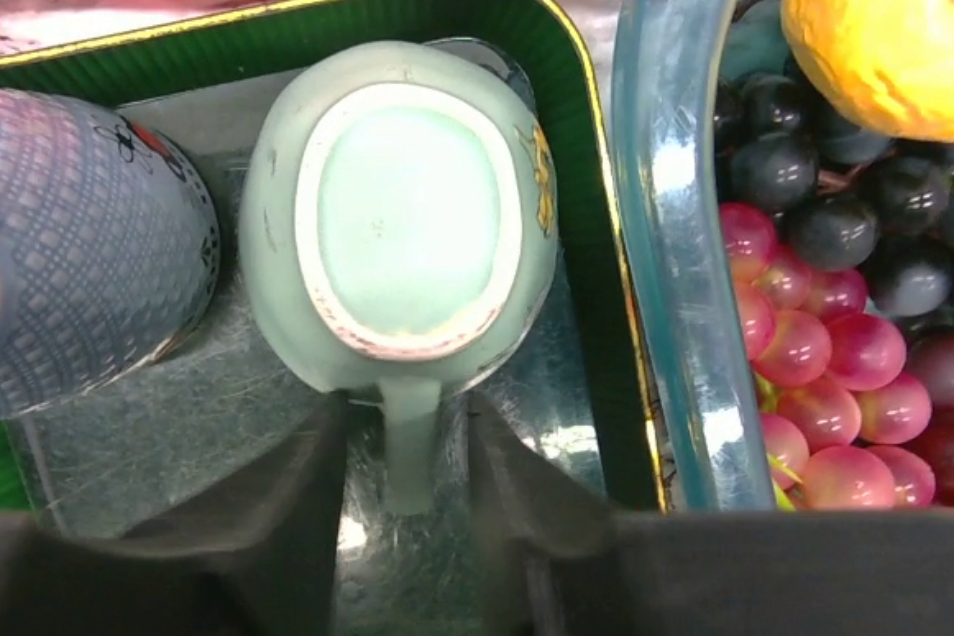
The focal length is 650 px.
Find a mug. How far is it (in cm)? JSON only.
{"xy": [398, 214], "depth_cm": 11.5}
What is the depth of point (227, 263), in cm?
17.8
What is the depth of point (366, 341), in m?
0.118
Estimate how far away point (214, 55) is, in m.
0.161
